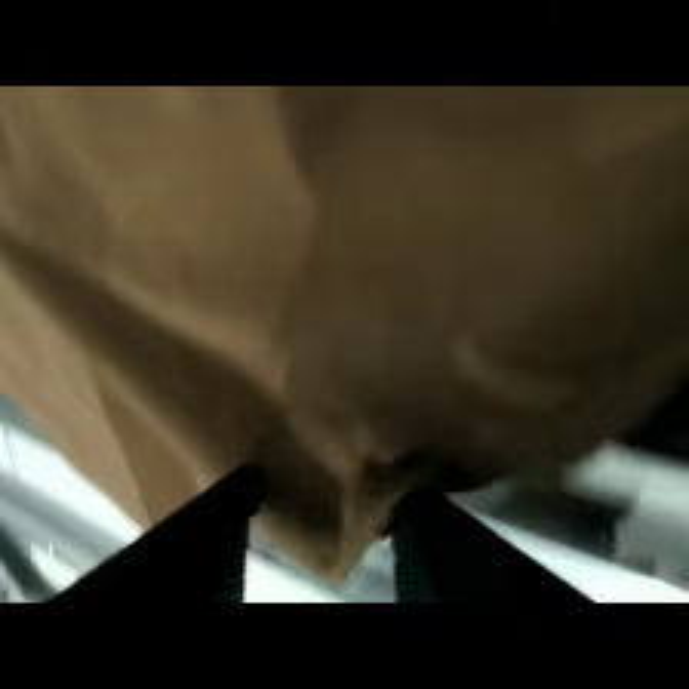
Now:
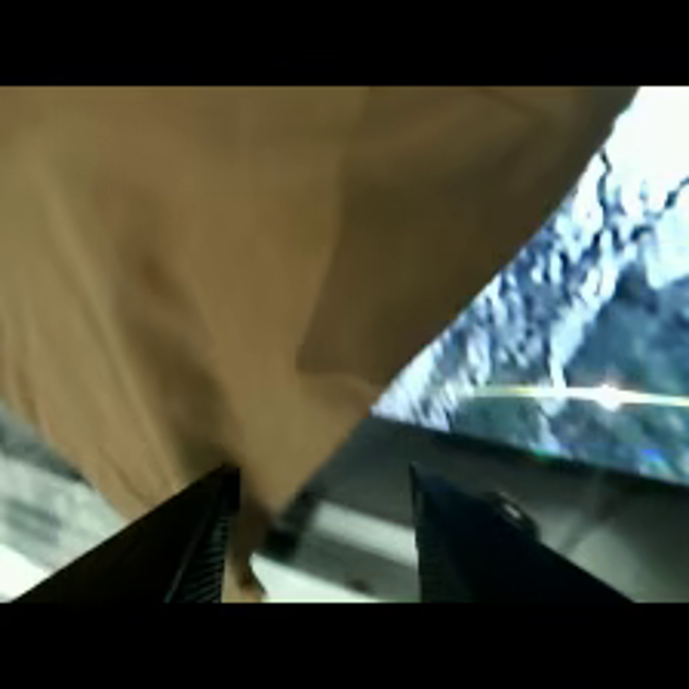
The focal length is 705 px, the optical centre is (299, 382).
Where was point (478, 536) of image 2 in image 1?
on the gripper
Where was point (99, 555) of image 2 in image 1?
on the gripper
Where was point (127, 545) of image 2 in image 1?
on the gripper
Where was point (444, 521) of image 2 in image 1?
on the gripper
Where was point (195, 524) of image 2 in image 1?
on the gripper
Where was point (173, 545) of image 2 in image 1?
on the gripper
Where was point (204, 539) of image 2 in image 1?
on the gripper
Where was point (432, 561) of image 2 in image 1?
on the gripper
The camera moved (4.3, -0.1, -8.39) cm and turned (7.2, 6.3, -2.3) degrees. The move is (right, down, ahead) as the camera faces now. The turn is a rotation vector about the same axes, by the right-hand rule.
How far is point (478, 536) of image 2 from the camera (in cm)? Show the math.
Match in image 1: it moves with the camera, so can't triangulate
Estimated depth ≈ 15.4 cm
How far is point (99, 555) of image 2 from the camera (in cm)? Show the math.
Match in image 1: it moves with the camera, so can't triangulate
Estimated depth ≈ 12.9 cm
